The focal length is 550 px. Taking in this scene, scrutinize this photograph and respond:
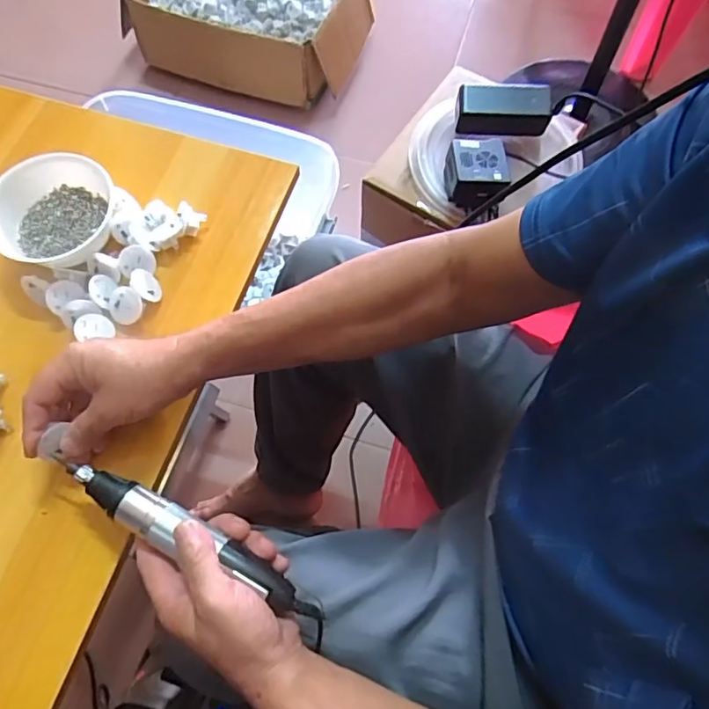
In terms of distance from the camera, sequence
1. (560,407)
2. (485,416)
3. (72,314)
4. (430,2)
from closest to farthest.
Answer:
(560,407)
(72,314)
(485,416)
(430,2)

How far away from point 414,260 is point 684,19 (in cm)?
108.3

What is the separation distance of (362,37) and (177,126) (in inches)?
20.54

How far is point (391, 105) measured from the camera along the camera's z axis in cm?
136.1

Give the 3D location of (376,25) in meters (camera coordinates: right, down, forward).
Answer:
(0.047, -0.714, 1.187)

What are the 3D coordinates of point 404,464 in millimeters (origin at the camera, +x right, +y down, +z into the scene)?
(62, 137, 681)

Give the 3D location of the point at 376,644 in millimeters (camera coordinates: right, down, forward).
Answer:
(17, 225, 425)

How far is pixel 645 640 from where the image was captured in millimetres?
279

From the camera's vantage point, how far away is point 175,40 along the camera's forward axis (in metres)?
1.11

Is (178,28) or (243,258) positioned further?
(178,28)

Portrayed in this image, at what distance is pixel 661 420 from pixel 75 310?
45.7 cm

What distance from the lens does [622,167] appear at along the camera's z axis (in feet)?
1.01

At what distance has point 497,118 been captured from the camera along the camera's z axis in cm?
75.4

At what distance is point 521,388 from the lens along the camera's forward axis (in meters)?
0.53

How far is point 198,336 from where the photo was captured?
1.380ft

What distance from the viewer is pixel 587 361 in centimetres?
35.5

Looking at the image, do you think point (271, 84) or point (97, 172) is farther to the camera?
point (271, 84)

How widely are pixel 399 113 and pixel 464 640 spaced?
1266mm

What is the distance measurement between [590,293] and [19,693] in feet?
1.57

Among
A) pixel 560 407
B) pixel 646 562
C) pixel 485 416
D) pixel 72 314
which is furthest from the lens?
pixel 485 416

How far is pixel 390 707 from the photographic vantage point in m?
0.36

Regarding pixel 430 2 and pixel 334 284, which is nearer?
pixel 334 284

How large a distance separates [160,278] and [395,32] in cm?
100.4
